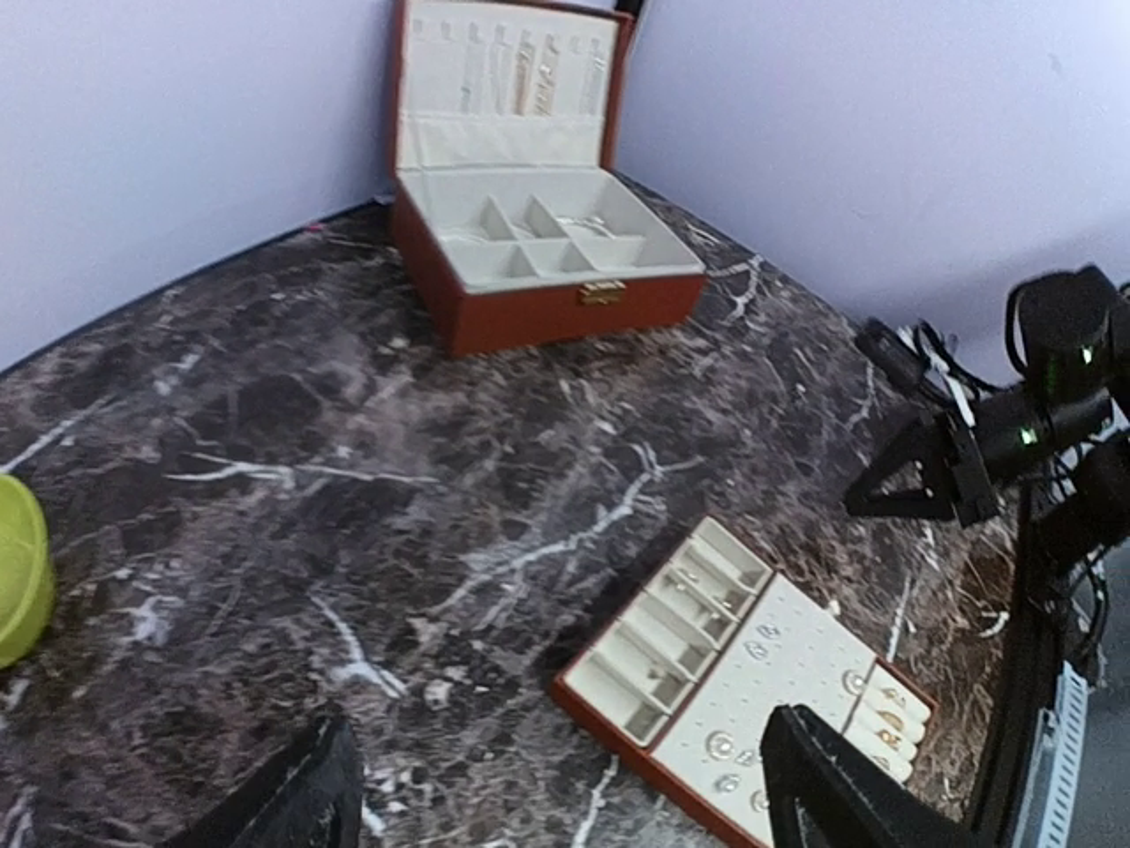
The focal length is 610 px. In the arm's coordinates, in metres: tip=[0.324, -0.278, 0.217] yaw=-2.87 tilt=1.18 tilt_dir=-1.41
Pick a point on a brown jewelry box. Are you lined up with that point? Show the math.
Brown jewelry box: at (661, 749)
Going straight down, the gripper lands at: (452, 832)
Error right in the image ~ 0.099 m
Error up in the image ~ 0.041 m
Image right, in the arm's axes = (cos(yaw), sin(yaw)) = (cos(-2.87), sin(-2.87)) = (-0.963, -0.268)
Image up, in the arm's axes = (-sin(yaw), cos(yaw)) = (0.268, -0.963)
Move = error right * image right + error up * image up = 0.099 * (-0.963, -0.268) + 0.041 * (0.268, -0.963) = (-0.084, -0.066) m
Goal = tip + move = (0.324, -0.278) + (-0.084, -0.066) = (0.240, -0.344) m
Length of the move = sqrt((-0.084)**2 + (-0.066)**2) = 0.107 m
Lined up (within 0.02 m)? 0.107 >= 0.02, so no
